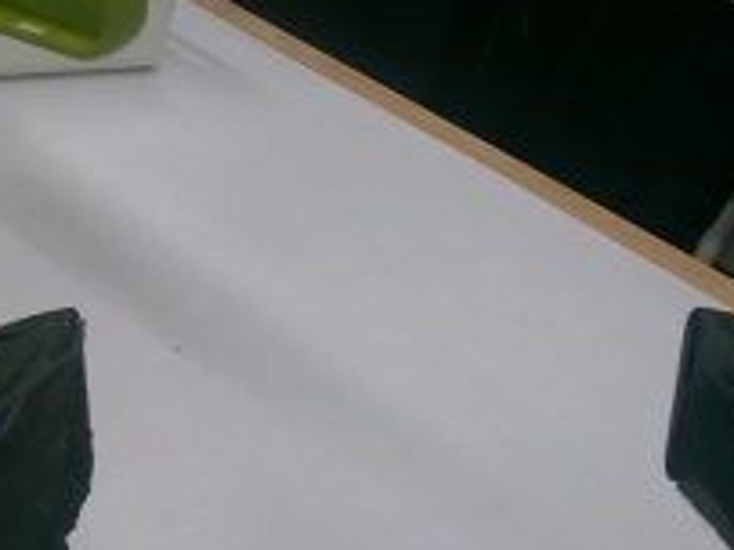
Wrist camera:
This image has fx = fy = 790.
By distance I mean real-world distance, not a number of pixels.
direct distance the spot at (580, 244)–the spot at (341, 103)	7.0 inches
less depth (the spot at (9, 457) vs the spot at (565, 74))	The spot at (9, 457)
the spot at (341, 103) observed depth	20.1 inches
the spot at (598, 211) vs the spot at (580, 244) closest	The spot at (580, 244)
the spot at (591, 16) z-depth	68.8 inches
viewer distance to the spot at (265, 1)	63.7 inches
